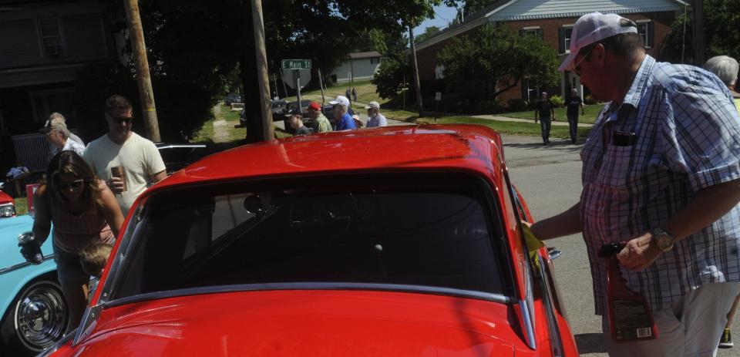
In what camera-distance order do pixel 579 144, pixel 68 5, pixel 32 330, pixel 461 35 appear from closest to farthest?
1. pixel 32 330
2. pixel 579 144
3. pixel 68 5
4. pixel 461 35

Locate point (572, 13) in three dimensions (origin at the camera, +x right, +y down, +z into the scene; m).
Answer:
(13.86, -11.30, 43.03)

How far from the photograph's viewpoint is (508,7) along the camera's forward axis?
138 ft

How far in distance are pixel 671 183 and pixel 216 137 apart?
2931 centimetres

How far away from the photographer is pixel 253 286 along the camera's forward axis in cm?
238

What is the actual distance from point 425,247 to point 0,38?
92.4 feet

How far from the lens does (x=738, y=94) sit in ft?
14.4

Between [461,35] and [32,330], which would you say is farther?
[461,35]

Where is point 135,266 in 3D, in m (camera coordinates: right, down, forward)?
(-0.96, 0.36, 2.57)

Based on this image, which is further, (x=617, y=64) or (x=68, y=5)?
(x=68, y=5)

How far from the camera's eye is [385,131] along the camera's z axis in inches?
147

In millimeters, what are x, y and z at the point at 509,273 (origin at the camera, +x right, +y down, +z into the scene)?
(487, 332, 2199)

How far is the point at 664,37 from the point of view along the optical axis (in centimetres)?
4281

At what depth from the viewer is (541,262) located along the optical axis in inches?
118

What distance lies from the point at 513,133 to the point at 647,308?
2383cm

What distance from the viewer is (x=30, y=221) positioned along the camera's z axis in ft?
17.3

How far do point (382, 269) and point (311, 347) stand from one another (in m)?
0.58

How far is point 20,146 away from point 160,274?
23021 millimetres

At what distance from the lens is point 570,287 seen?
5664 millimetres

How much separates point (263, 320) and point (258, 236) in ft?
2.31

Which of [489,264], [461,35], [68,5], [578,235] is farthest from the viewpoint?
[461,35]

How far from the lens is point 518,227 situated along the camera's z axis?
2561 millimetres
